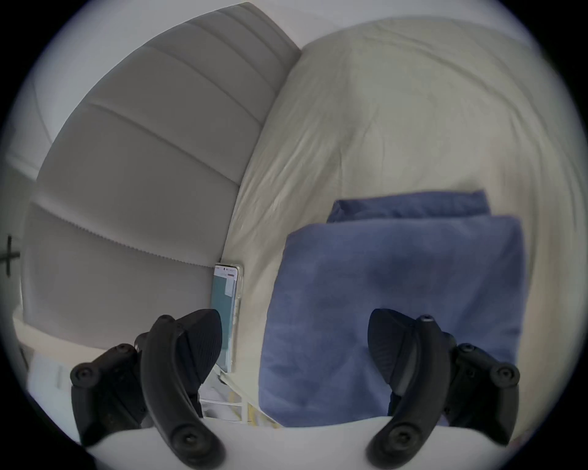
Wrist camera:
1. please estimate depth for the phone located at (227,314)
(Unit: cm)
approximately 23.1 cm
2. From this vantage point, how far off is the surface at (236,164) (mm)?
approximately 307 mm
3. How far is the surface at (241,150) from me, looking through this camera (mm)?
approximately 313 mm
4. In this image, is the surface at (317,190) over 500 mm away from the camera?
no
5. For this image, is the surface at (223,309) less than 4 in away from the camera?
no
